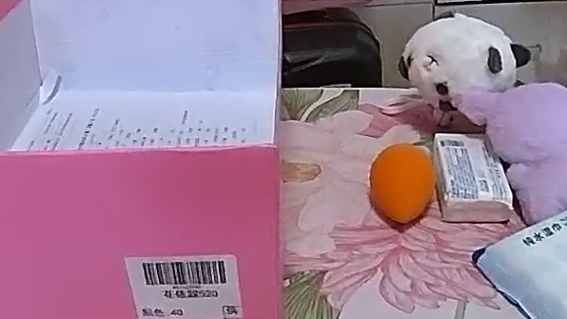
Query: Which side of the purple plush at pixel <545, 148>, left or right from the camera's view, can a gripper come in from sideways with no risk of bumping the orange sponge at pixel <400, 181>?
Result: right
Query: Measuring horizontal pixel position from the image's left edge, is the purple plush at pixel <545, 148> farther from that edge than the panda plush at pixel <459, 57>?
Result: yes
